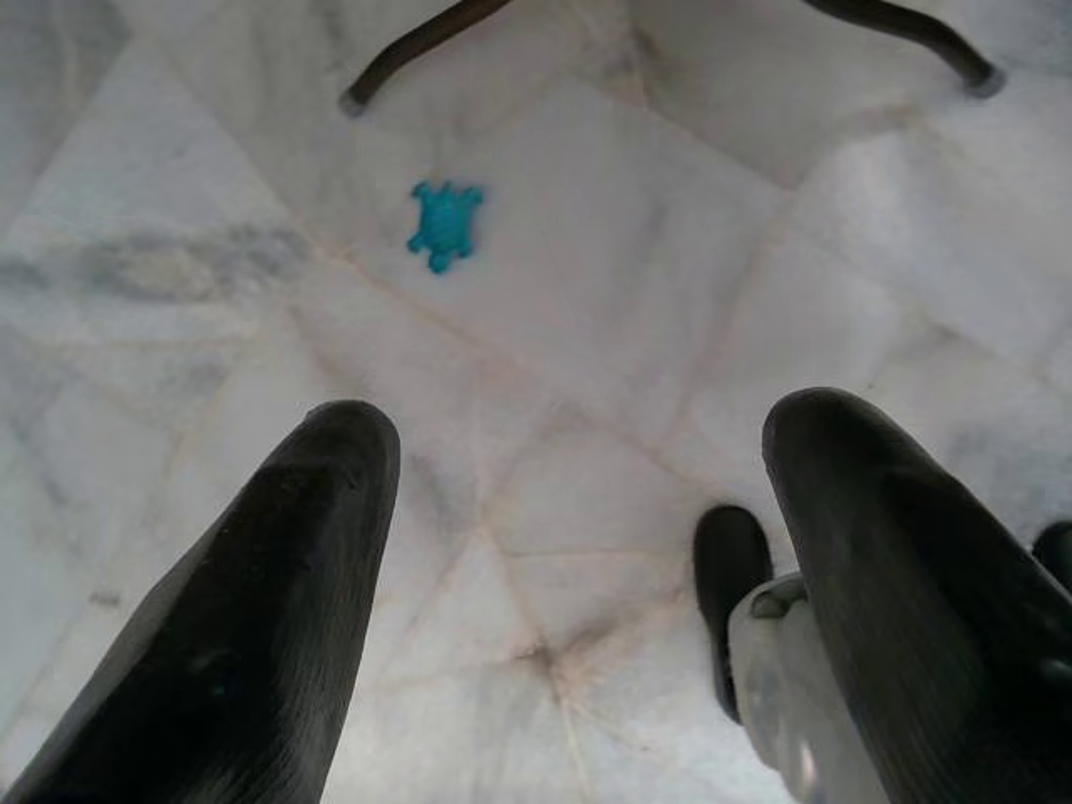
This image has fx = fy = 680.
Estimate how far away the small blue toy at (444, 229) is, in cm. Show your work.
Actual span ≈ 8.9 cm
Endpoints: (440, 274), (449, 184)
Span in pixels = sqrt((449 - 440)^2 + (274 - 184)^2) = 90 px
Distance = focal length * actual span / span in pixels = 680 * 8.9 / 90 = 67.2 cm
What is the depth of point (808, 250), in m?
0.639
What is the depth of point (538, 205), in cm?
67.2
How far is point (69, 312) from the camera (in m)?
0.730
